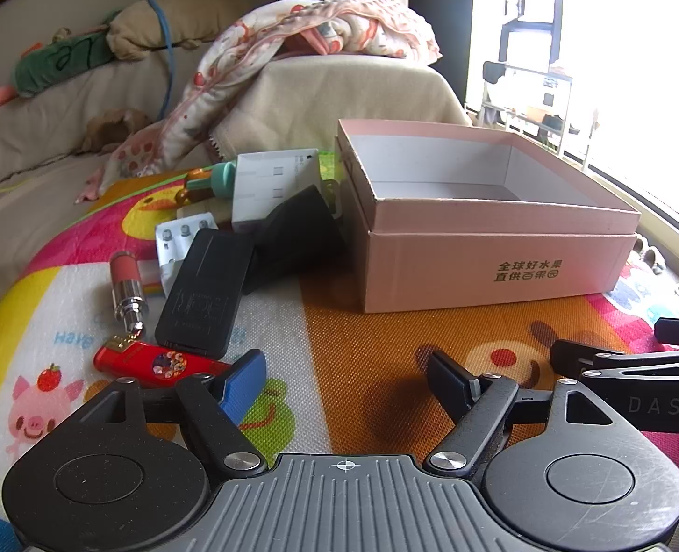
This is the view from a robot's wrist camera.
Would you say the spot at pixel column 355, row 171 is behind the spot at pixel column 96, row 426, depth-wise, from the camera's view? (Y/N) Y
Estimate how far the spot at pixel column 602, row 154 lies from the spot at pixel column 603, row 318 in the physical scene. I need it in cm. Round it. 239
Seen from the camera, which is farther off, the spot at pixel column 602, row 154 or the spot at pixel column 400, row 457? spot at pixel column 602, row 154
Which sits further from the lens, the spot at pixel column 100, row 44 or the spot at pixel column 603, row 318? spot at pixel column 100, row 44
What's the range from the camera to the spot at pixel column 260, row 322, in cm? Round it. 19
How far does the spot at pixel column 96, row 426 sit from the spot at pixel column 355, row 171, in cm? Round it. 19
